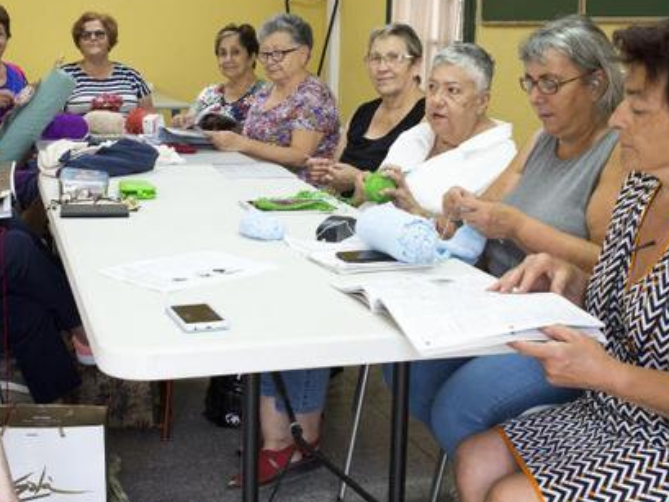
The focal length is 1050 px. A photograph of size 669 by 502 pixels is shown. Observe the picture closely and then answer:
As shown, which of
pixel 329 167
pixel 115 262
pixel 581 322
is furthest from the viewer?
pixel 329 167

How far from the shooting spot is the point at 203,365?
1.46 m

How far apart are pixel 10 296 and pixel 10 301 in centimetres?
1

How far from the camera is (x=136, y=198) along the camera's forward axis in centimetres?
280

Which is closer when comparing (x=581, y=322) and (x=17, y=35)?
(x=581, y=322)

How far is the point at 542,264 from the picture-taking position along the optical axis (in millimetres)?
1887

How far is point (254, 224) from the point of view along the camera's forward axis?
2250 millimetres

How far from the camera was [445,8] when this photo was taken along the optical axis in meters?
6.36

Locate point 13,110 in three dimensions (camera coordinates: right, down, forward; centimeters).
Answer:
(-127, -56, 404)

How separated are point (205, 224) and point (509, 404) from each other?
836 millimetres

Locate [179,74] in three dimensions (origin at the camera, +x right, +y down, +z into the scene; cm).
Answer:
(-118, -135, 790)

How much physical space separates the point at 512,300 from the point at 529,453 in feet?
0.82

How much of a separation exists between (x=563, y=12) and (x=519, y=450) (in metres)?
3.68

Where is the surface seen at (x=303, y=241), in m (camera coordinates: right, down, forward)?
(-0.07, -0.02, 2.21)

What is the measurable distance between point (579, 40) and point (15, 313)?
157 centimetres

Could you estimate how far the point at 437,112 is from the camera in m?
2.98

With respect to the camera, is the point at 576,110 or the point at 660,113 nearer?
the point at 660,113

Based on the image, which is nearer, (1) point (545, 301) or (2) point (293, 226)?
(1) point (545, 301)

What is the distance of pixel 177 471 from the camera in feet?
9.36

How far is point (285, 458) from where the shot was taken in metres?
2.78

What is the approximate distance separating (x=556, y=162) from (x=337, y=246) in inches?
24.4

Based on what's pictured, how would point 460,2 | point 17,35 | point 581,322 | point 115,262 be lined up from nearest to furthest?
point 581,322, point 115,262, point 460,2, point 17,35

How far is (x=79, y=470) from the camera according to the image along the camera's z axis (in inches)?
91.6
